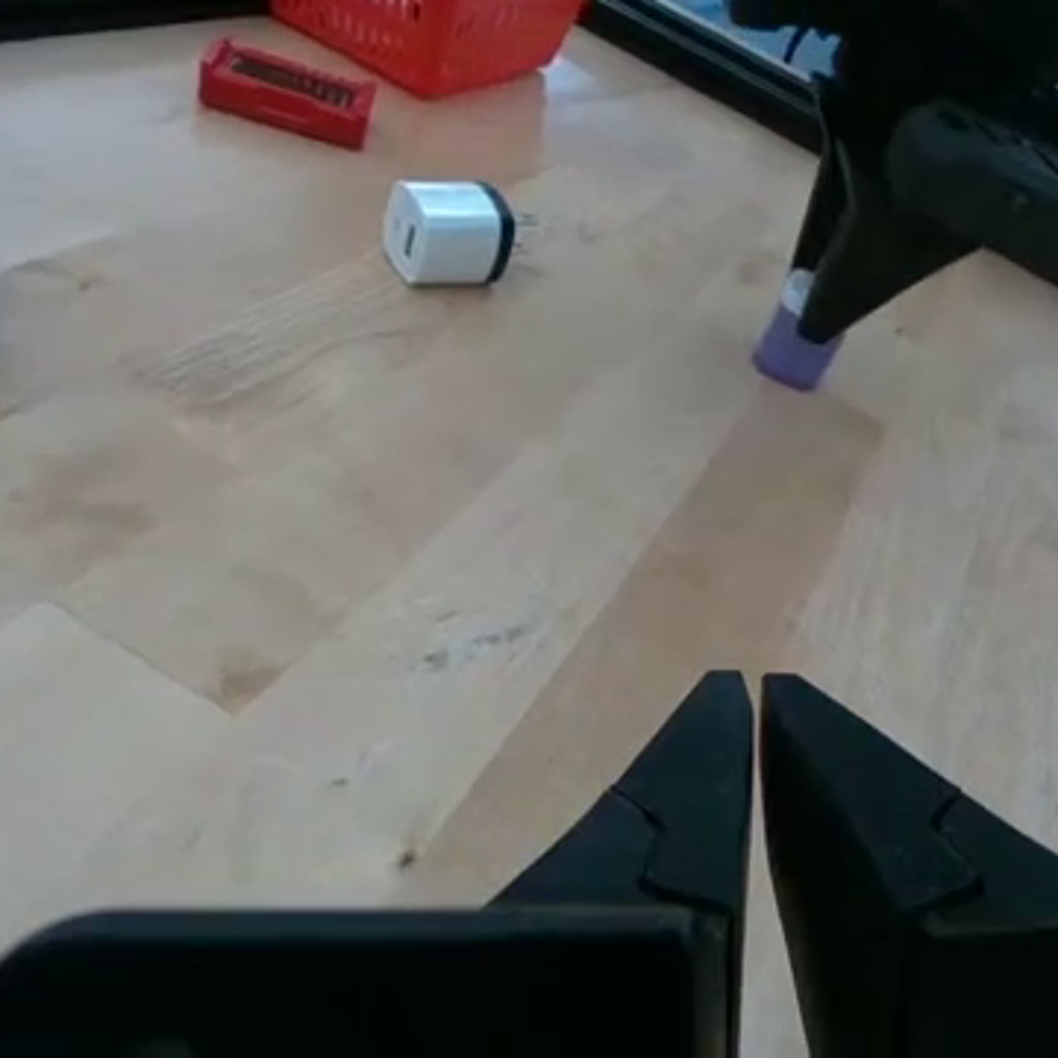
the white charger near (445, 227) width across (cm)	4
camera-to-white charger near (445, 227) distance (cm)	31
